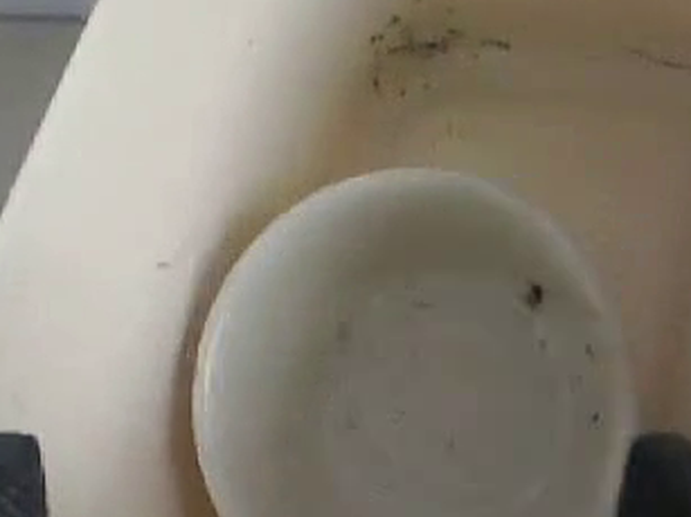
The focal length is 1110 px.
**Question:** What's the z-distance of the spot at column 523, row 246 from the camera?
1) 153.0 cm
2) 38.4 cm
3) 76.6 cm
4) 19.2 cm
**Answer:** 2) 38.4 cm

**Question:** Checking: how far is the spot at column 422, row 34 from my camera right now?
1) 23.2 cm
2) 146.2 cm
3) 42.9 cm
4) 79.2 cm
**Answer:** 3) 42.9 cm

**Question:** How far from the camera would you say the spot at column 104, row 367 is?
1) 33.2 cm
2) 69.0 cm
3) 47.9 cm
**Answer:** 1) 33.2 cm

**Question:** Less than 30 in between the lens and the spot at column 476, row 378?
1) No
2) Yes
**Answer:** 2) Yes

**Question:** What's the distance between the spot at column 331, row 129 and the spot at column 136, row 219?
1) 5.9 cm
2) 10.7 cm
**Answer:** 2) 10.7 cm

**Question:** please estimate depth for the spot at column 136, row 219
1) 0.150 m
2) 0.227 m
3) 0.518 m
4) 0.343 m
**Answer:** 4) 0.343 m

